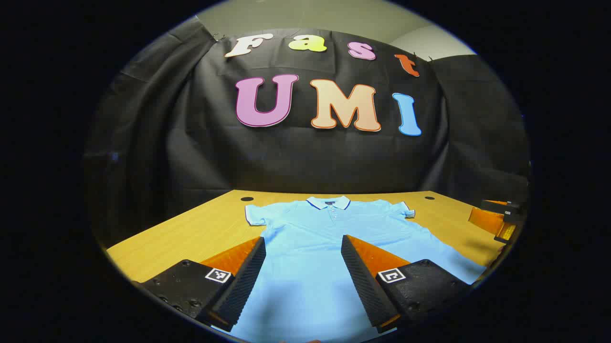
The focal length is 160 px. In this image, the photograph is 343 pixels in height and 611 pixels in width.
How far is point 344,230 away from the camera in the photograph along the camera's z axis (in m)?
0.336

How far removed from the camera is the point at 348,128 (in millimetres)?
644

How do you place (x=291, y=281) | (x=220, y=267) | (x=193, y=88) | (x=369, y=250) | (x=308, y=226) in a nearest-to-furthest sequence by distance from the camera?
(x=220, y=267) < (x=369, y=250) < (x=291, y=281) < (x=308, y=226) < (x=193, y=88)

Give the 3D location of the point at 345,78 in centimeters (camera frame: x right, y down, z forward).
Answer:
(19.9, -54.4, 59.8)

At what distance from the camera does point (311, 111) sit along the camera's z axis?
0.630 meters

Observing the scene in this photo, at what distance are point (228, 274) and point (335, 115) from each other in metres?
0.708

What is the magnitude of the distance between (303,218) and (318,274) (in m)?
0.233

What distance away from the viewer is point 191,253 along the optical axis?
0.627ft

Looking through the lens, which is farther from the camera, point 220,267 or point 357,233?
point 357,233

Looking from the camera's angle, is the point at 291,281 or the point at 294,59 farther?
the point at 294,59

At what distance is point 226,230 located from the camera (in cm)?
31.0

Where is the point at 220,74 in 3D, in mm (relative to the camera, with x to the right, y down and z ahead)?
(-476, -640, 566)

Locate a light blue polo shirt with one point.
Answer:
(310,238)

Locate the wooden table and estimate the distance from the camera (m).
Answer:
(191, 233), 0.258 m

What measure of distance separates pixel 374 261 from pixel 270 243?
244mm

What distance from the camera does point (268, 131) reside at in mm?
645

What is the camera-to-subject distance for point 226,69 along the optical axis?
1.855ft

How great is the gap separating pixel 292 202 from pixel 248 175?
0.905 ft

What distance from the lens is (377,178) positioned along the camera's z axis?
2.229 ft
